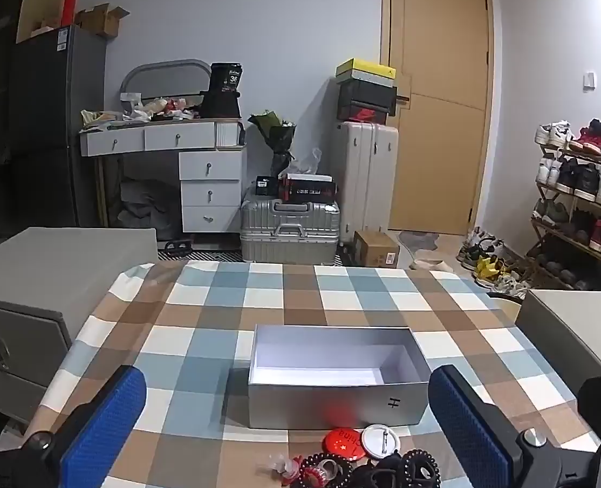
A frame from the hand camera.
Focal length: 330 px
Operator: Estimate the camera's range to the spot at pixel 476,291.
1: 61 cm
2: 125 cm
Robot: 1
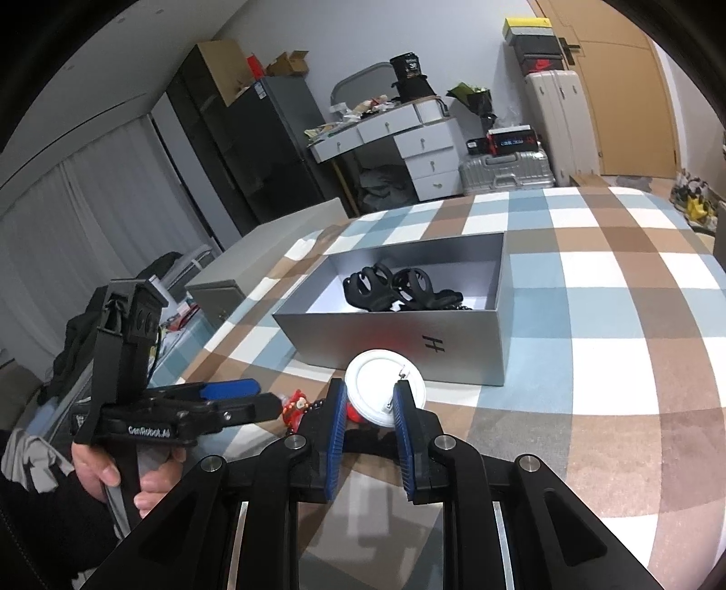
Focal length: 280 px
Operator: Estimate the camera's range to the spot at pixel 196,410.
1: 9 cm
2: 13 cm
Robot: 2
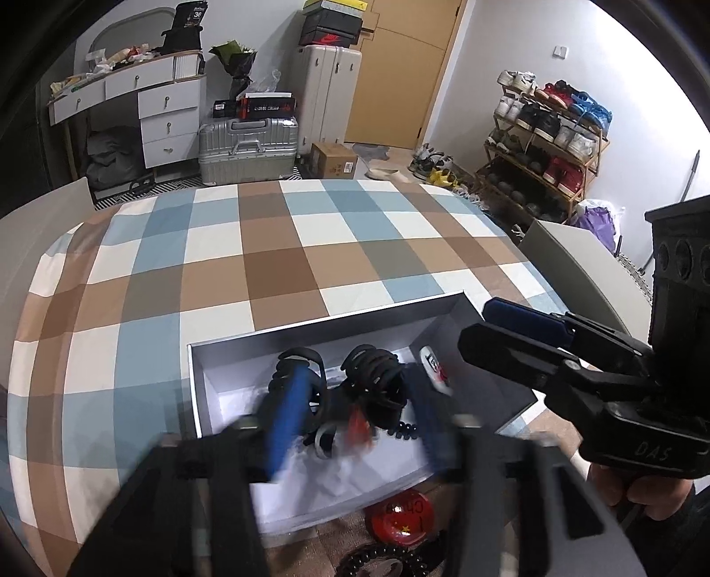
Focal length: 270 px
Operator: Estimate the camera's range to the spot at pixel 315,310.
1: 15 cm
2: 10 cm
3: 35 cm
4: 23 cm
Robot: 4
